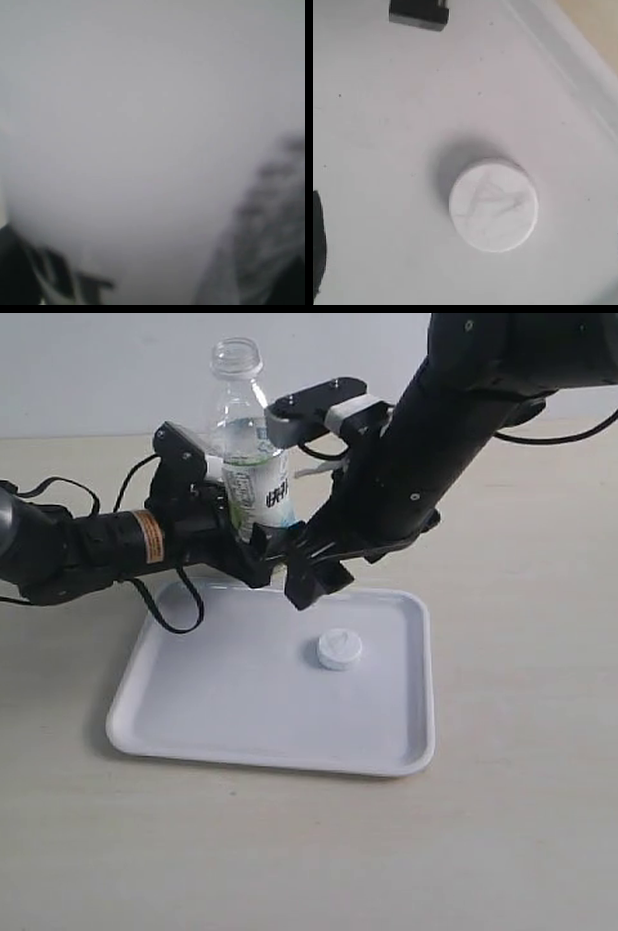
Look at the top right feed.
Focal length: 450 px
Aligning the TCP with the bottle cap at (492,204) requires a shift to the right.
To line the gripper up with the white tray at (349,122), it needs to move 0.057 m left.
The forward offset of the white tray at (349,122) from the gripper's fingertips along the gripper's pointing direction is 0.101 m.
